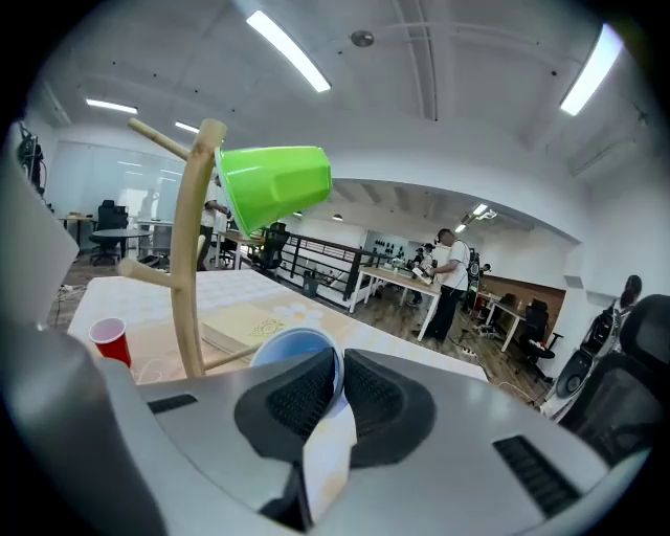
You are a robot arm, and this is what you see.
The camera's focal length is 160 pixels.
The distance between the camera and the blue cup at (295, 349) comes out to 0.1m.
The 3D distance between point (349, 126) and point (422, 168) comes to 1.7m.
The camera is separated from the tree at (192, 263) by 0.1m.
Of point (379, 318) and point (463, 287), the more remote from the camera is point (379, 318).
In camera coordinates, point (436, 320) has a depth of 2.0m.
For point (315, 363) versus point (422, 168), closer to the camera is point (315, 363).
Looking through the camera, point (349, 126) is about 2.5m away.
